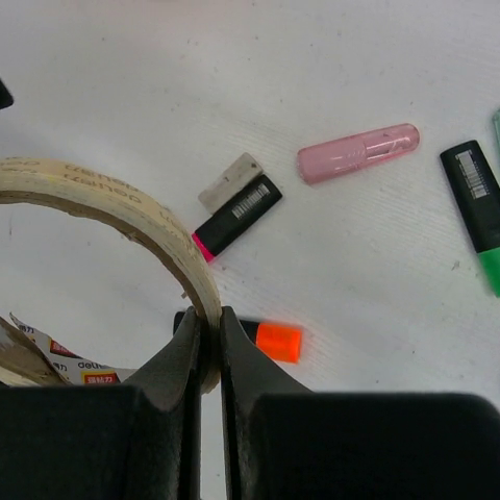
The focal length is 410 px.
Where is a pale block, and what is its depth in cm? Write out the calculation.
Location: (230, 179)
Edge pixels: (202, 204), (256, 160)
Apparent span = √((256 - 202)² + (204 - 160)²) = 70 px
Real span ≈ 5.6 cm
Depth = focal length × real span / apparent span = 410 × 5.6 / 70 = 32.8 cm
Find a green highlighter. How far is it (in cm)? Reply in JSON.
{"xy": [490, 224], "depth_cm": 26.4}
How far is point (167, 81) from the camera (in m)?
0.356
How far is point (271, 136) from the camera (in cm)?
32.6
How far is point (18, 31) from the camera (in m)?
0.411
